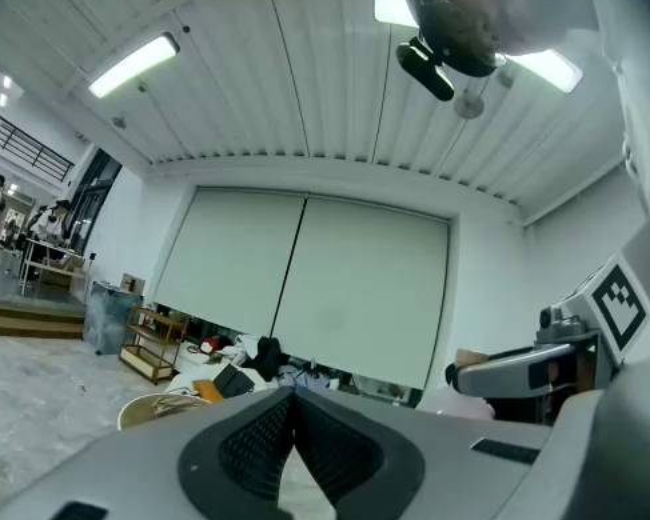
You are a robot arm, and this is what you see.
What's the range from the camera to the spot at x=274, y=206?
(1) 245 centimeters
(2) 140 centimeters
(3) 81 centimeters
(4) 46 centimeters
1
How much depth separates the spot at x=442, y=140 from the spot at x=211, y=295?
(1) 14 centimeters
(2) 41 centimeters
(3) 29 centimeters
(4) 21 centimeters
2
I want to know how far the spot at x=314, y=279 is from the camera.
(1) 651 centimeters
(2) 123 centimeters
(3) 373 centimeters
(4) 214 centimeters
4
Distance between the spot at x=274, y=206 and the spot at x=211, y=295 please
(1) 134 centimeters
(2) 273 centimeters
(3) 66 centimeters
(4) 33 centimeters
1
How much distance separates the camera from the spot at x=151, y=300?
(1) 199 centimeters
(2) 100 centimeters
1
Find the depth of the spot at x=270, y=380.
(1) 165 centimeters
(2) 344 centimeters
1
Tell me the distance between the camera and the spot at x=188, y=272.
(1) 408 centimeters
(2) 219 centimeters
2
